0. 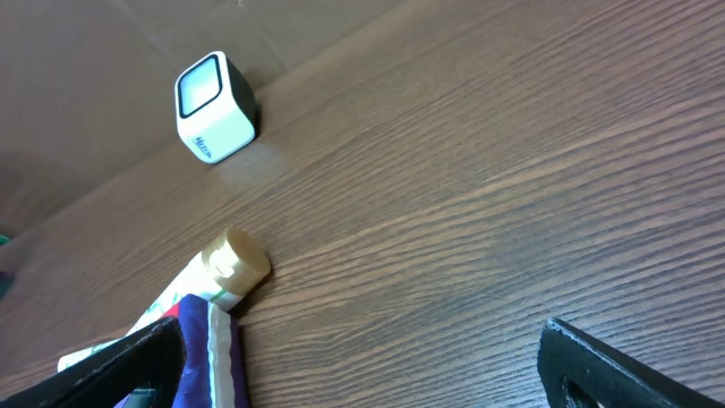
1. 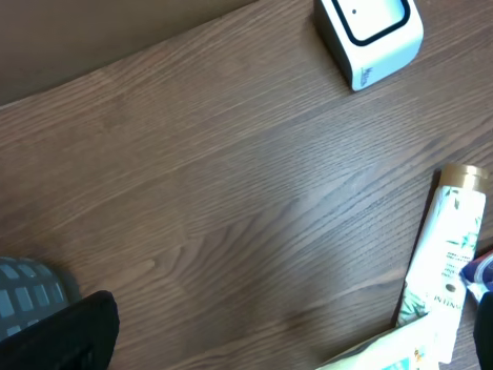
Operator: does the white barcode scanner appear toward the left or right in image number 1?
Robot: right
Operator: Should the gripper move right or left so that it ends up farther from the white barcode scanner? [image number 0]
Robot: right
